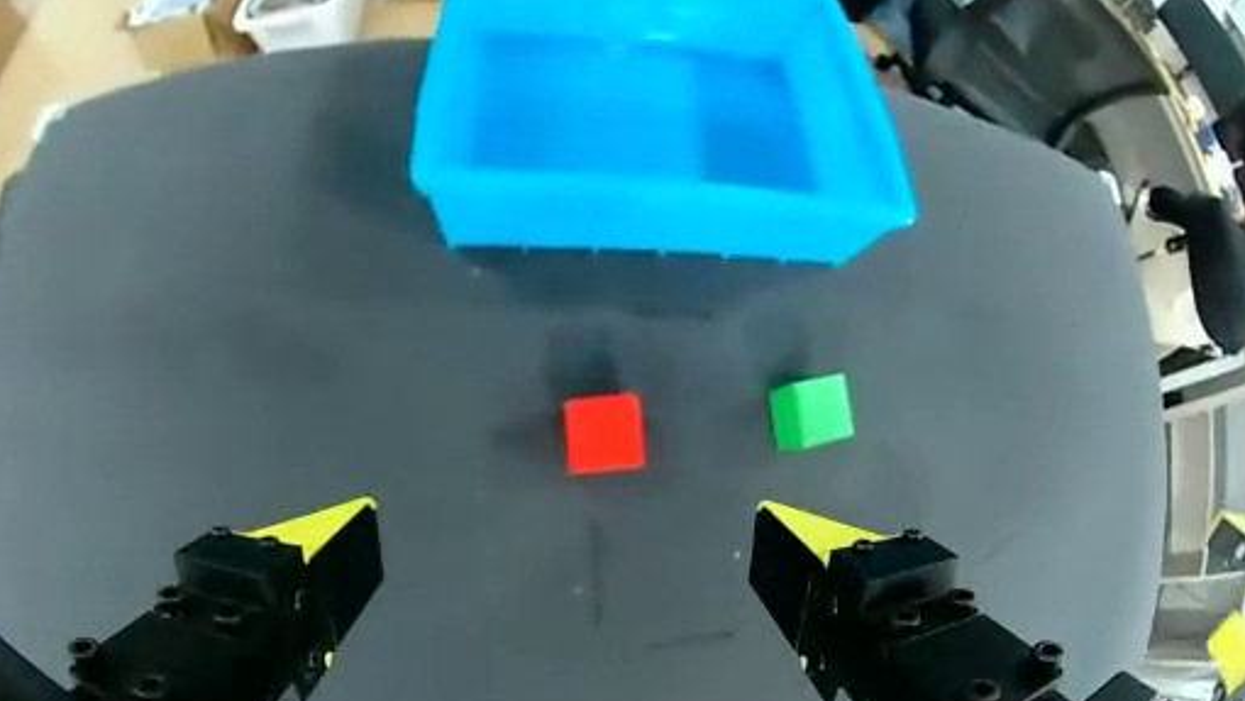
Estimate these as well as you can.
For the red cube at column 606, row 440, is its width over 2 centimetres? Write 1 for yes and 0 for no.
=> 1
